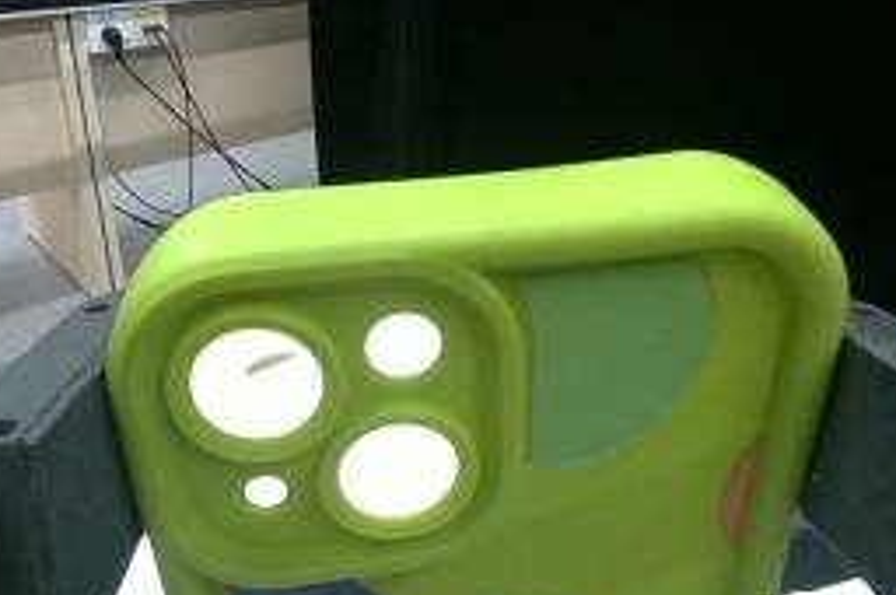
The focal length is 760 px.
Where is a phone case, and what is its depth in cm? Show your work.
Position in the image: (470, 379)
Opposite edges: (120, 421), (813, 421)
Apparent size = 813 - 120 = 693 px
Real size: about 7.7 cm
Depth = focal length * real size / apparent size = 760 * 7.7 / 693 = 8.4 cm
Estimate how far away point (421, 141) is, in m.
1.496
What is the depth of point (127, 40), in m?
1.535
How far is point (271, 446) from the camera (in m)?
0.080
